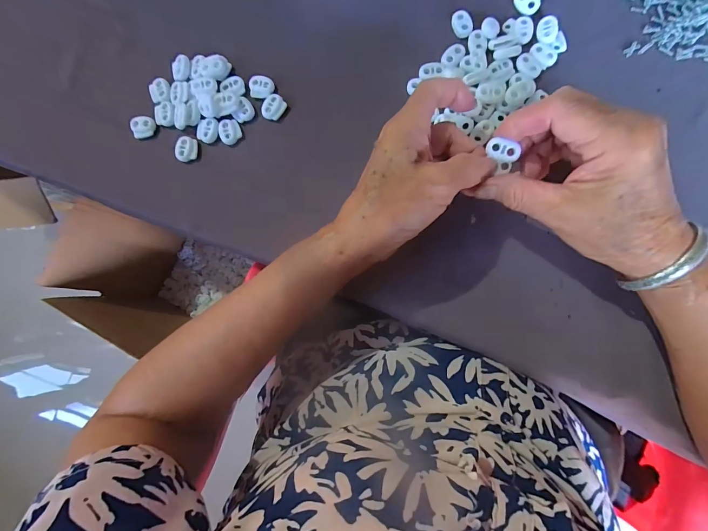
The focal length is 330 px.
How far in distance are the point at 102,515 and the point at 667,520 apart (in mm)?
412

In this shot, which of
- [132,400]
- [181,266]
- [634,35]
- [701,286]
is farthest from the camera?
[181,266]

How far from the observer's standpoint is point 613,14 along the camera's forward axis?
0.896 ft

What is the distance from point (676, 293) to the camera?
0.197m

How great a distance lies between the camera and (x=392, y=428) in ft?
0.760

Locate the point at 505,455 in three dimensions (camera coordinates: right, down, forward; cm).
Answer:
(9.9, 12.4, 21.3)

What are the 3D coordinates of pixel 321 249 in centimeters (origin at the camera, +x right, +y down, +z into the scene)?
(-2.0, -1.0, 20.0)

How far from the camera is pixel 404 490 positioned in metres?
0.172

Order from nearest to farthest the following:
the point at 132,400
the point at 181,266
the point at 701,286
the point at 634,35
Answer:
the point at 701,286 → the point at 132,400 → the point at 634,35 → the point at 181,266

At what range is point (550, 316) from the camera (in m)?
0.263

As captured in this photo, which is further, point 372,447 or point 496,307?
point 496,307

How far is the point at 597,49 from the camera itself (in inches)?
10.70

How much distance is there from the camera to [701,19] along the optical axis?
0.261 m

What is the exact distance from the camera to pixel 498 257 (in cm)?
26.6

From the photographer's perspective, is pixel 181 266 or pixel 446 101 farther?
pixel 181 266

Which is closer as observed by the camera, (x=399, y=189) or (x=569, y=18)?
(x=399, y=189)

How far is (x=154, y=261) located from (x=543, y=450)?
2.760ft

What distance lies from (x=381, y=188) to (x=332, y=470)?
164 millimetres

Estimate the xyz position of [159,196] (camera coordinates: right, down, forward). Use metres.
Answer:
(-0.176, -0.063, 0.297)

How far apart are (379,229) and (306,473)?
0.145 m

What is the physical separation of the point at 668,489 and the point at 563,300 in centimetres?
19.3

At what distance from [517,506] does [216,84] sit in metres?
0.373

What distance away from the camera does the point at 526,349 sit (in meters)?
0.267
